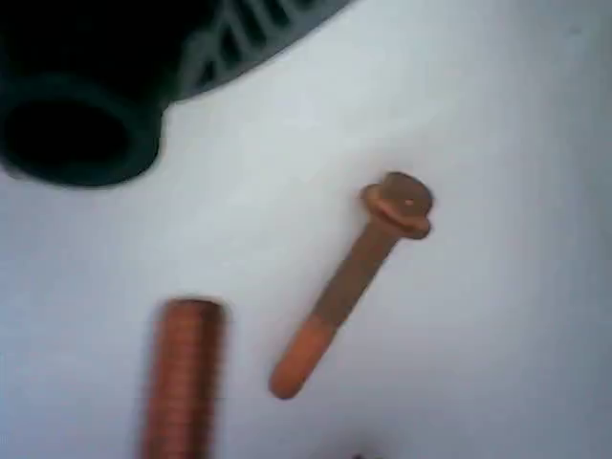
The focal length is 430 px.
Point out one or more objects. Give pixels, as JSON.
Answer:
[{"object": "loose bolt", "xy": [355, 288]}, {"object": "sleeve", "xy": [71, 133]}]

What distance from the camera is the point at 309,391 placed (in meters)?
0.220
